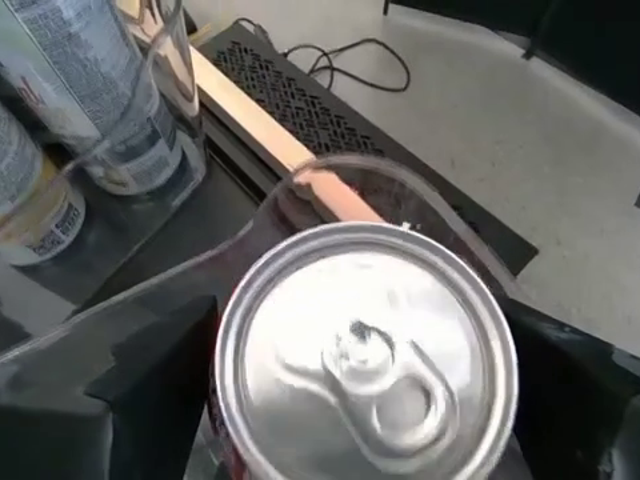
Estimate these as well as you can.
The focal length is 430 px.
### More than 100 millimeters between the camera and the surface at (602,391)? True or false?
False.

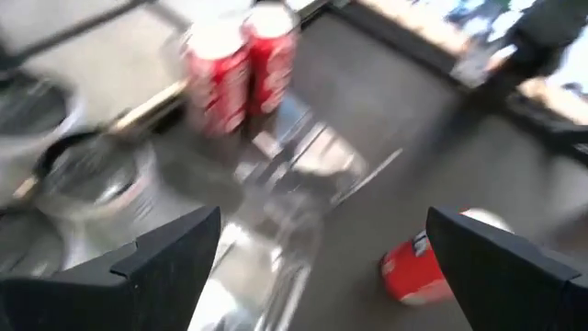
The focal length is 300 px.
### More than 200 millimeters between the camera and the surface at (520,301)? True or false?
False.

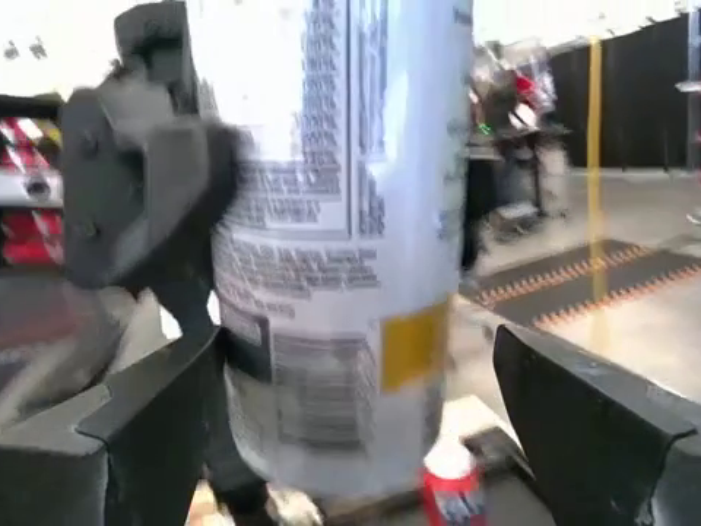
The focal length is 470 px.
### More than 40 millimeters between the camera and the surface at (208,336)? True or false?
True.

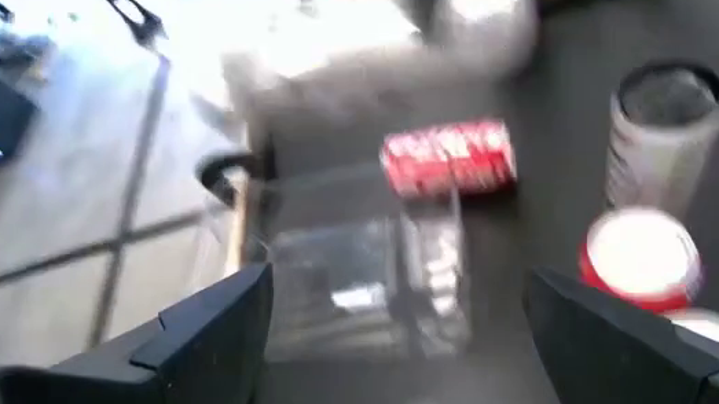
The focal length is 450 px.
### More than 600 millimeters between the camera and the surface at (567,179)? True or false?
False.

